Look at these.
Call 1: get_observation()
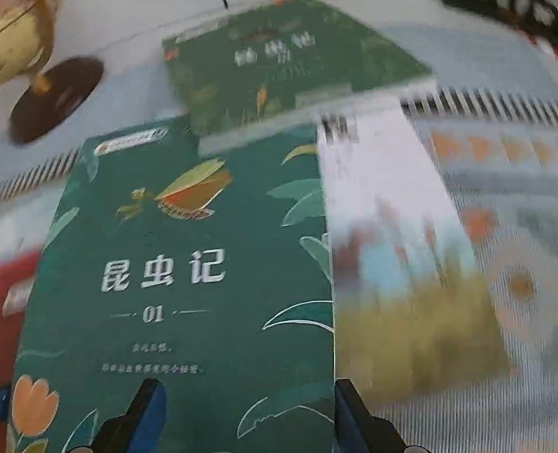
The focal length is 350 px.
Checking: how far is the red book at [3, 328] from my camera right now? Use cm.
17.1 cm.
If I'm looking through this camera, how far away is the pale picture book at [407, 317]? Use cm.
15.0 cm.
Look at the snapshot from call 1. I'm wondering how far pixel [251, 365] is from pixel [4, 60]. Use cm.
31.7 cm.
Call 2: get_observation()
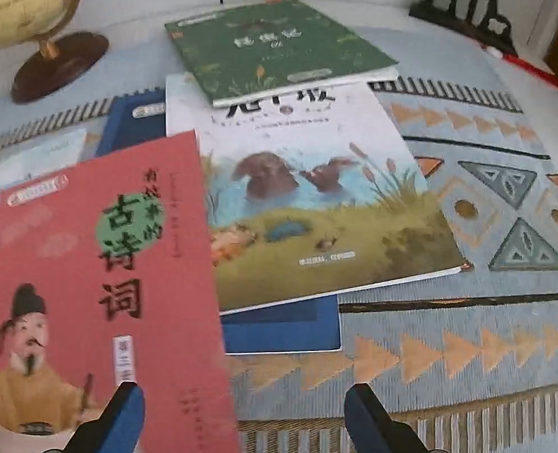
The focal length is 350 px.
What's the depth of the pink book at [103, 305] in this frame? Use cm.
16.6 cm.
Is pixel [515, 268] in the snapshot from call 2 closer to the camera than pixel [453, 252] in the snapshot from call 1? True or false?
False.
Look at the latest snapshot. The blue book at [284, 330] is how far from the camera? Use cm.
17.0 cm.
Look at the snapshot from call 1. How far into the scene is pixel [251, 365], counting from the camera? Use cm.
12.4 cm.
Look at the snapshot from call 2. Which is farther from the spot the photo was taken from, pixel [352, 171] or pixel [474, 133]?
Pixel [474, 133].
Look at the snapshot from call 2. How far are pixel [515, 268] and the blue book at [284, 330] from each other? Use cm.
16.4 cm.
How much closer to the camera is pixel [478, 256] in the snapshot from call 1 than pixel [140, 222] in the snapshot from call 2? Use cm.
2.6 cm.
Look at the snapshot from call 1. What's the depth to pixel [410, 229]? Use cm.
17.2 cm.
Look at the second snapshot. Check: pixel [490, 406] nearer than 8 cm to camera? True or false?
False.
